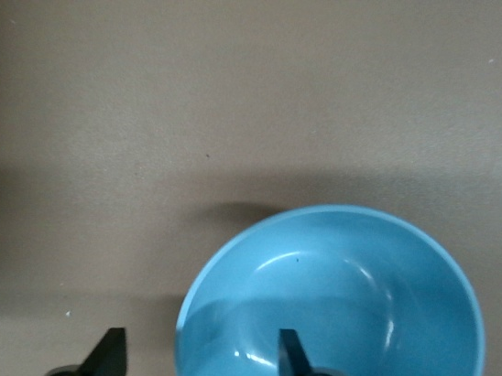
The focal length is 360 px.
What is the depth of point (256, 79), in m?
0.19
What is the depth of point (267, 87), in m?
0.19
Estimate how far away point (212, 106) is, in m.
0.19
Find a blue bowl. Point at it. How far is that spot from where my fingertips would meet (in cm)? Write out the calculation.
Where the fingertips would meet: at (201, 357), depth ≈ 16.4 cm
Blue bowl: at (380, 306), depth ≈ 19.0 cm
Forward = object depth - fingertip depth = 19.0 - 16.4 = 2.6 cm
Right of the fingertips ≈ 9.5 cm
Down from the fingertips ≈ -1.8 cm
Distance = sqrt(forward^2 + right^2 + down^2) = sqrt(2.6^2 + 9.5^2 + (-1.8)^2) = 10.0 cm
